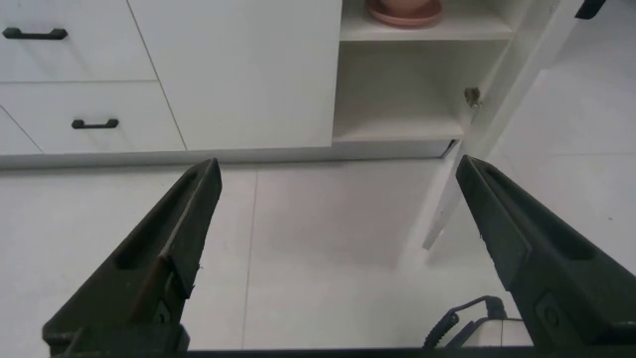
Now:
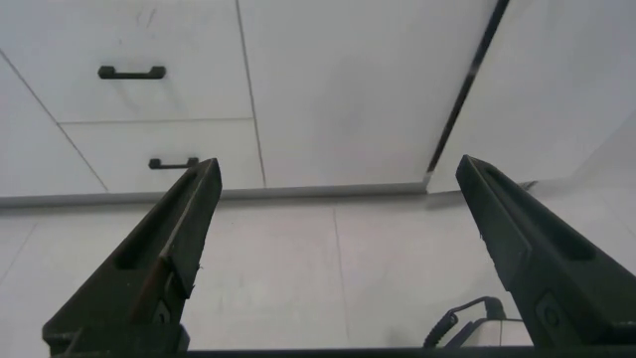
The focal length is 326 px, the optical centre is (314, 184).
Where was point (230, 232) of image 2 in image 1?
[157, 193]
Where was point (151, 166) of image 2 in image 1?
[74, 126]
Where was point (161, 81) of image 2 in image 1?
[63, 41]
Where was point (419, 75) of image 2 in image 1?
[300, 39]
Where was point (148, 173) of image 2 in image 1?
[73, 133]
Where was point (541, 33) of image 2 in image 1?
out of view
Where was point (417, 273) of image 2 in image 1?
[325, 232]
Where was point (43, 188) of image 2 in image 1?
out of view
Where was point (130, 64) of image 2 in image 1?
[33, 25]
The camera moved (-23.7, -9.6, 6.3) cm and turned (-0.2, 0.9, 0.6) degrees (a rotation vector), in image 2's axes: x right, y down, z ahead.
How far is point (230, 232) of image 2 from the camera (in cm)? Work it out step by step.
Same point in image 1: (157, 193)
Lens distortion: small
Without the rotation = (157, 193) rotated by (0.2, -0.9, -0.6) degrees = (151, 194)
Shift in x = 151 − 230 = -79 px
Pixels from centre = 151 − 314 = -163 px
Depth = (focal length × move right − pixels from centre × move ahead) / shift = (326 × (-23.7) − (-163) × 6.3) / (-79) = (-7726.2 − (-1026.9)) / (-79) = -6699.3 / (-79) = 84.8 cm
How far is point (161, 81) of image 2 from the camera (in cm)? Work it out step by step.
Same point in image 1: (63, 41)
Lens distortion: small
Without the rotation = (63, 41) rotated by (0.2, -0.9, -0.6) degrees = (53, 41)
Shift in x = 53 − 161 = -108 px
Pixels from centre = 53 − 314 = -261 px
Depth = (focal length × move right − pixels from centre × move ahead) / shift = (326 × (-23.7) − (-261) × 6.3) / (-108) = (-7726.2 − (-1644.3)) / (-108) = -6081.9 / (-108) = 56.3 cm
